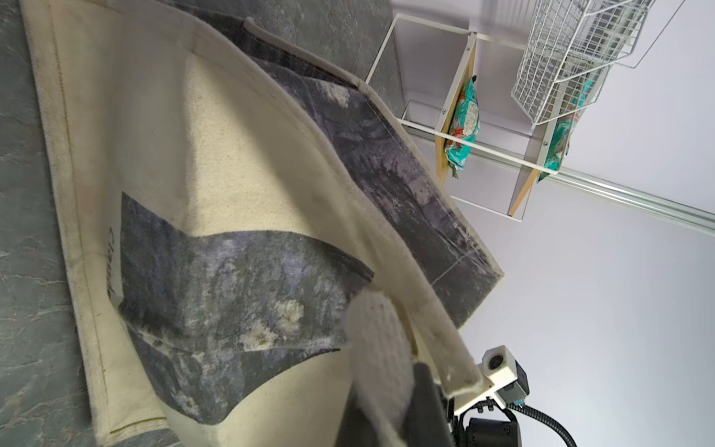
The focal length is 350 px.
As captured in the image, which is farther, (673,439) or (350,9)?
(673,439)

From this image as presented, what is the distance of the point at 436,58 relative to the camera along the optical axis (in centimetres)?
72.7

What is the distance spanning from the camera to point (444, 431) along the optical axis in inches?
2.84

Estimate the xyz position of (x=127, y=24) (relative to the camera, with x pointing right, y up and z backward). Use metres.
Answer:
(-0.130, 0.106, -0.201)

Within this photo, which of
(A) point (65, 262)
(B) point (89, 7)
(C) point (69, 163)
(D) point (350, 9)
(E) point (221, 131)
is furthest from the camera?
(D) point (350, 9)

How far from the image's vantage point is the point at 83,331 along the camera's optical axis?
0.307 meters

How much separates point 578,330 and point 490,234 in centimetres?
29.8

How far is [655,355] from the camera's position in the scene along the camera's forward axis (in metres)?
0.815

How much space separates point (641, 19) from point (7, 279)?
716 mm

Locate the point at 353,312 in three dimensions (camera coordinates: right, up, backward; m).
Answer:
(0.000, -0.019, -0.086)

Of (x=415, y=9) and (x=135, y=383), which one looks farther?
(x=415, y=9)

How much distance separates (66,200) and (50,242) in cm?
3.0

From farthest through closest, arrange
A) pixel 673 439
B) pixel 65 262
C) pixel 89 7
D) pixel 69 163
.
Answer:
pixel 673 439 > pixel 65 262 > pixel 69 163 > pixel 89 7

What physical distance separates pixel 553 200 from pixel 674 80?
1.447 ft

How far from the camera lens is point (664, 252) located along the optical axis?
33.39 inches

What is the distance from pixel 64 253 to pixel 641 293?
42.97 inches

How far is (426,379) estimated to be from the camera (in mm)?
86

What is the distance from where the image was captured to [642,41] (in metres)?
0.476

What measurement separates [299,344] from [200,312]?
62 millimetres

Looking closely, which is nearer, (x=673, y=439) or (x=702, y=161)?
(x=702, y=161)

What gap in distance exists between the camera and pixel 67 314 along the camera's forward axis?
29.8 cm

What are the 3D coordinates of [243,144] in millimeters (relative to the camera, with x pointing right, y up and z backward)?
(-59, 39, -187)

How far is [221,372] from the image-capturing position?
0.239 metres
